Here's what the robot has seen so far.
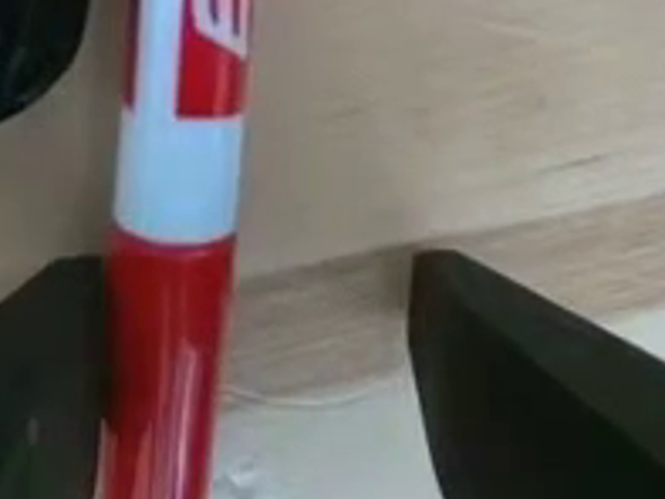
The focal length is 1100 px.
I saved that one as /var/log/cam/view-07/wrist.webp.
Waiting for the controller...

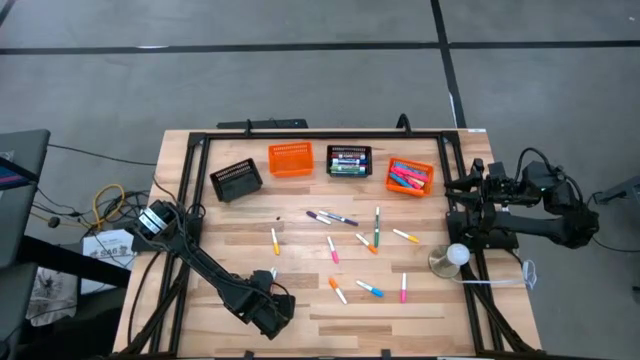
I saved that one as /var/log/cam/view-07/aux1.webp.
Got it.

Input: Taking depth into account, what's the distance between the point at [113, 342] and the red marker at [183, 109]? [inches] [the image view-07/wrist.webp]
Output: 0.9 inches
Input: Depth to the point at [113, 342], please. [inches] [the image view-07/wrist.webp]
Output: 3.7 inches
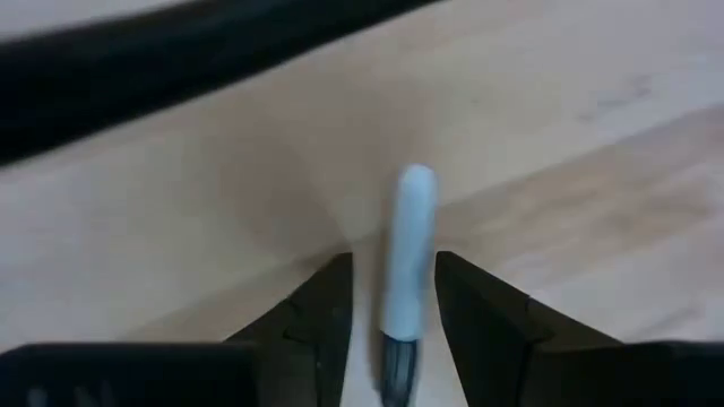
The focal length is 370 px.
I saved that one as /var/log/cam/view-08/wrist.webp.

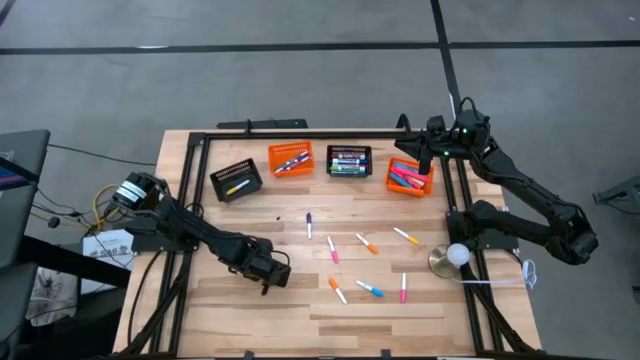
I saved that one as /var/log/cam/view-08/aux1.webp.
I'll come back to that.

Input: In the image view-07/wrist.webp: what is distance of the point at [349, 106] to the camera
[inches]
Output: 3.8 inches
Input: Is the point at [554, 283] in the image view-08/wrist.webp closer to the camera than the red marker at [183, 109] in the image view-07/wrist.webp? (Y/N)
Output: N
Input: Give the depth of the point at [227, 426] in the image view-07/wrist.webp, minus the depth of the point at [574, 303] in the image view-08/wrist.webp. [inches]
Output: -1.4 inches
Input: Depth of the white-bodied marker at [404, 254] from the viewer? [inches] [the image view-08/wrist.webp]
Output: 4.3 inches
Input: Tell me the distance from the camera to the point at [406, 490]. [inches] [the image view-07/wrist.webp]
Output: 4.5 inches
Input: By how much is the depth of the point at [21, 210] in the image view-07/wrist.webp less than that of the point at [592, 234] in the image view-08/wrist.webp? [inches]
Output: 1.4 inches
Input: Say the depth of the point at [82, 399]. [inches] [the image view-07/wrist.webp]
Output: 3.5 inches
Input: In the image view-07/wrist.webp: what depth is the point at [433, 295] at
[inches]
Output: 4.0 inches
